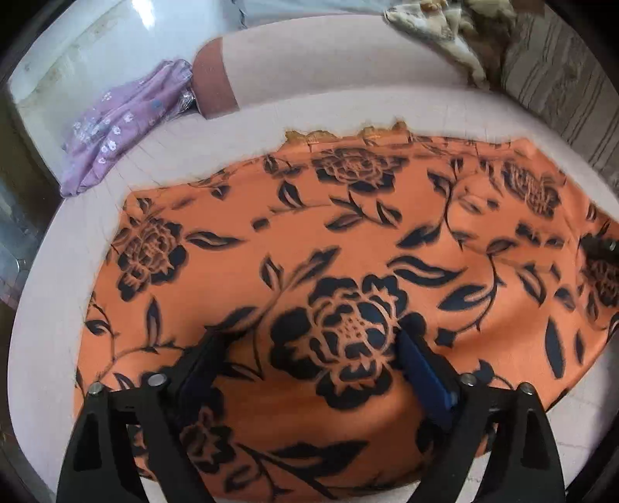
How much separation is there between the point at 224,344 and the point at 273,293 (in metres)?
0.032

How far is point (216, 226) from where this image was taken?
0.139 m

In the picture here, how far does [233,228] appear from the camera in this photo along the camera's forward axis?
13.5 centimetres

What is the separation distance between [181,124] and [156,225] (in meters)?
0.405

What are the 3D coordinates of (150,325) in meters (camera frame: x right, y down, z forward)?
(-0.085, 0.032, 0.106)

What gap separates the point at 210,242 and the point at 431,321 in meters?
0.123

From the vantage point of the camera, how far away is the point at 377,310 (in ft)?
0.325

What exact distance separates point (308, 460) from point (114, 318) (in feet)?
0.430

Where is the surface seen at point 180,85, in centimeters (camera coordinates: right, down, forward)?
(-30.9, -43.5, 39.0)

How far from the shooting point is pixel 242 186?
6.26 inches

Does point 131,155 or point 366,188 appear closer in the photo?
point 366,188

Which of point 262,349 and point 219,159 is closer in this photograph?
point 262,349

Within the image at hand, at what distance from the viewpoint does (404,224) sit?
4.84 inches

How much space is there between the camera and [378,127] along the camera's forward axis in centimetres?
24.4

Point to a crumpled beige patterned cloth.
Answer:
[444,27]

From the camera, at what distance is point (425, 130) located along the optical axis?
0.763ft

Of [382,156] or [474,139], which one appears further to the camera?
[474,139]

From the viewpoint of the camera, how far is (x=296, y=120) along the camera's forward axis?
0.938 ft

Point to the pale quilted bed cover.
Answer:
(50,309)

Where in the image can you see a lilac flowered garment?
[115,128]
